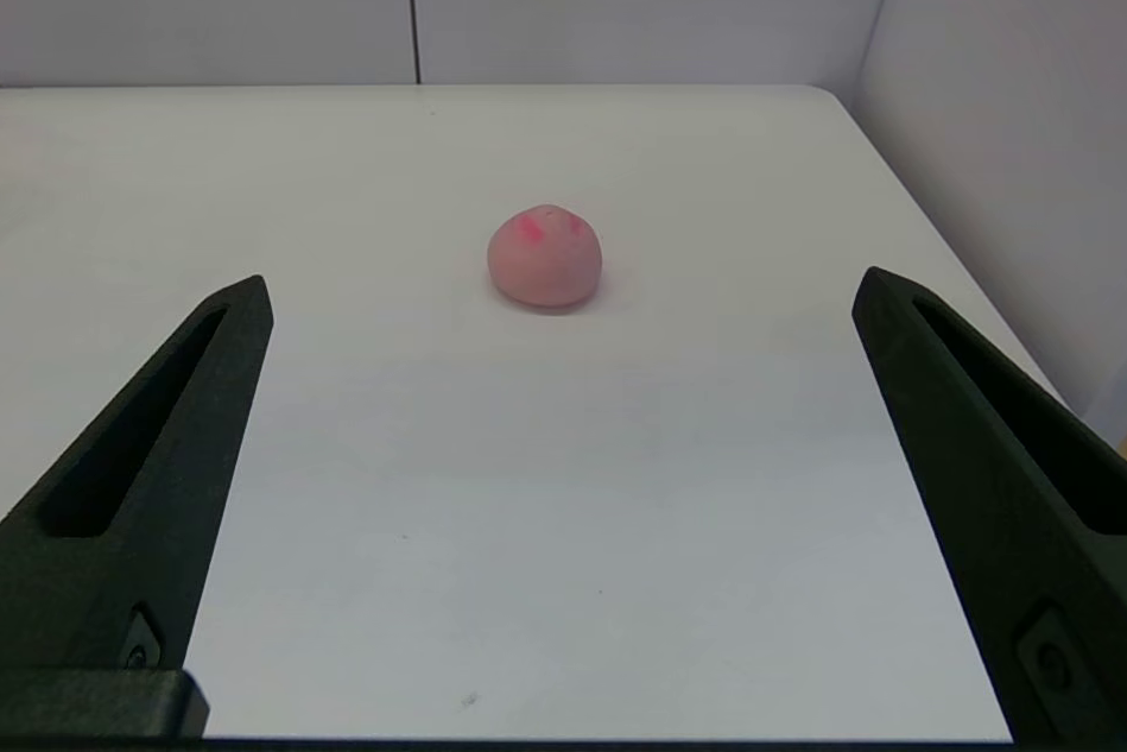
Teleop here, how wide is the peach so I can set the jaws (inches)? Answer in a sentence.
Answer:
The physical width of the peach comes out to 2.5in.
